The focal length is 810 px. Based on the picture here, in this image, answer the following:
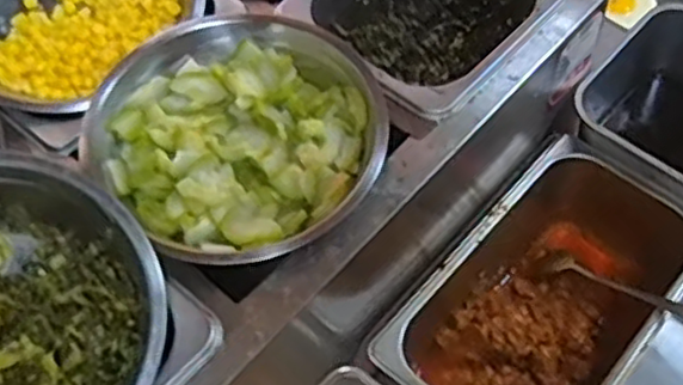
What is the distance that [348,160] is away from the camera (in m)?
0.542

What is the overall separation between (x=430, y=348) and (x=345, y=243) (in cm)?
18.7

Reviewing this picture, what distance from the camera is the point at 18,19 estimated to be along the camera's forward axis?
2.046 feet

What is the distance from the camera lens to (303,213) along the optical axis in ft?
1.764

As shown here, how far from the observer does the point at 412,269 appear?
0.619 metres

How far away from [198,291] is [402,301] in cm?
17.6

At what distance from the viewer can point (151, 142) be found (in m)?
0.550

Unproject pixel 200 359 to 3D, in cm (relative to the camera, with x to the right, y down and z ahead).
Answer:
(-7.8, 9.3, 47.4)

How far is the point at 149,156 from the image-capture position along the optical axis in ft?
1.794

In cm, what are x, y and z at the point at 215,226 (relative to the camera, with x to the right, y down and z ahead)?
(-7.8, 2.1, 53.2)

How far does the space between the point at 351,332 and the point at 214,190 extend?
0.147 metres

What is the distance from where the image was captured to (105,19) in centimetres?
62.2

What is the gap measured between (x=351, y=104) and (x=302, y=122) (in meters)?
0.035

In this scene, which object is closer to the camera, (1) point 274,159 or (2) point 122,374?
(2) point 122,374

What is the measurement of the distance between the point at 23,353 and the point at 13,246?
0.076 meters

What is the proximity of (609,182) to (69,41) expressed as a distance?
45.1 cm

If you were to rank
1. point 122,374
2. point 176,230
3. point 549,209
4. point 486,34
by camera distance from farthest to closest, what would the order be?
1. point 549,209
2. point 486,34
3. point 176,230
4. point 122,374

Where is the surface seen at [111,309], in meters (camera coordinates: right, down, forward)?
(-0.128, 0.066, 0.486)

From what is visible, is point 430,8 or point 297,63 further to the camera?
point 430,8

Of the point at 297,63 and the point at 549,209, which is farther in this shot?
the point at 549,209

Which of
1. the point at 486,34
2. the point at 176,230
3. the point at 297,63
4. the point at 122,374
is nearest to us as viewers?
the point at 122,374

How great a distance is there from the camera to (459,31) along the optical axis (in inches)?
26.66

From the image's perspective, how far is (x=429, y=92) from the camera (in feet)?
1.812
